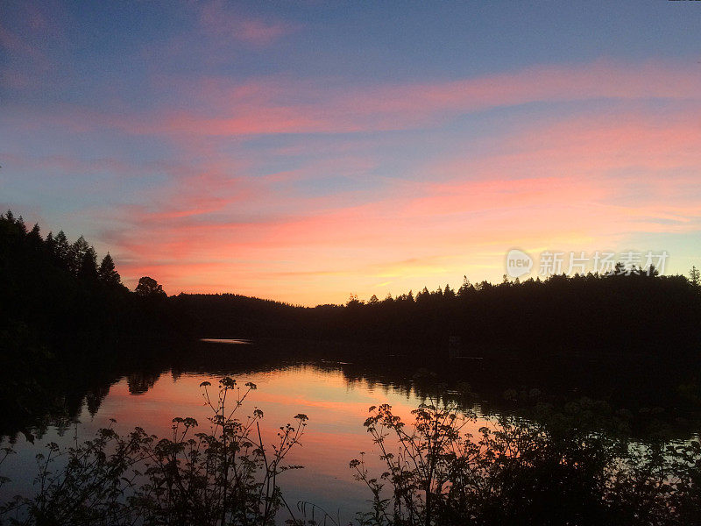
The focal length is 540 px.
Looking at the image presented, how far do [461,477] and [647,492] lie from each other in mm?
3070

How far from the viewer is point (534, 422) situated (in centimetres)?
1027

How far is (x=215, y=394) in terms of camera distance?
37.8 m

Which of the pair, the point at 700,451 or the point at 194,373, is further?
the point at 194,373

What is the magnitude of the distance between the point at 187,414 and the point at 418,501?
1921 centimetres

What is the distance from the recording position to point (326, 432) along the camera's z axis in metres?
26.9

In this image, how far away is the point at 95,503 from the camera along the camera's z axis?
30.4ft

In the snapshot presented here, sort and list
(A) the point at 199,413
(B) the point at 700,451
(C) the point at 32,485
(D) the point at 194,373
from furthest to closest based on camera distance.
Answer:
(D) the point at 194,373 > (A) the point at 199,413 > (C) the point at 32,485 > (B) the point at 700,451

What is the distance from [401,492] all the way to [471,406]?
26156mm

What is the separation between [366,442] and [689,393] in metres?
19.6

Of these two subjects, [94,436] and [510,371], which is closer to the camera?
[94,436]

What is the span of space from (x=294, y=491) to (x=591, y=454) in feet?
33.1

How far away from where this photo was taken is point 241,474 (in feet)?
30.4

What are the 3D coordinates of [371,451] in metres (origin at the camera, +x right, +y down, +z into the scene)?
(0.85, 7.77, 22.41)

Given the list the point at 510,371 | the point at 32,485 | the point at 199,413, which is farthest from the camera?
the point at 510,371

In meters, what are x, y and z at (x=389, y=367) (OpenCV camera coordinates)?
(5.39, 14.49, 75.00)

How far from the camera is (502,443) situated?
9828 mm

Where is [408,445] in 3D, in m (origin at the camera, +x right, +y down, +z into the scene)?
(2.22, 6.95, 20.61)

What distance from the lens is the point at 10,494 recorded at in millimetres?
14539

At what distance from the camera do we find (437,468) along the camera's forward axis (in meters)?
10.6

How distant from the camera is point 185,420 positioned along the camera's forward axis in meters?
9.42

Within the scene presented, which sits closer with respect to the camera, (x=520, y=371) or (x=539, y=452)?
(x=539, y=452)

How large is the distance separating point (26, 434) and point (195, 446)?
422 inches
